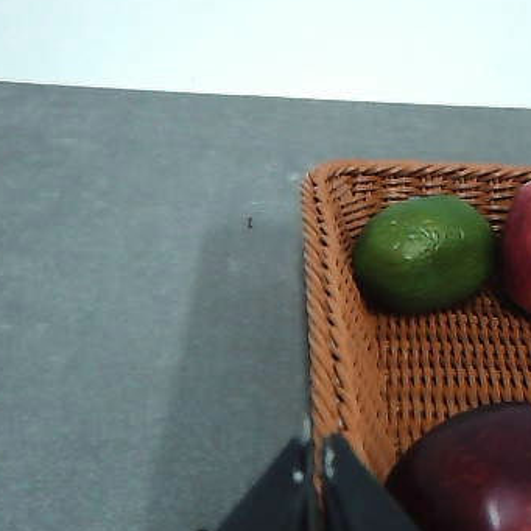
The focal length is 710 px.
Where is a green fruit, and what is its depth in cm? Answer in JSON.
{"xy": [424, 249], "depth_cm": 33.6}
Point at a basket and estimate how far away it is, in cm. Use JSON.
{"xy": [390, 377], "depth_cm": 32.2}
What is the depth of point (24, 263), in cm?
40.9
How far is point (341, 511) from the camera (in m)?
0.097
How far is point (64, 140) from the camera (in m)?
0.581
